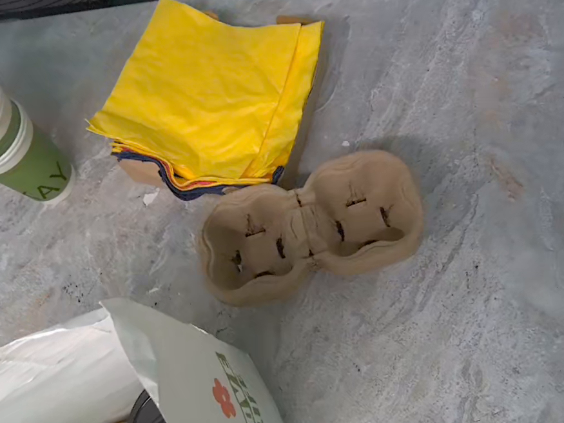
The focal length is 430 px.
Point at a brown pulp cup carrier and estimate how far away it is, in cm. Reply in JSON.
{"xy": [310, 228], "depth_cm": 42.1}
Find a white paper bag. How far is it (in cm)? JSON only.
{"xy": [222, 393], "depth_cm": 29.2}
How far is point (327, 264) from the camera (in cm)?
40.4
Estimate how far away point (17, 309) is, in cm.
52.8
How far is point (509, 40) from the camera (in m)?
0.52
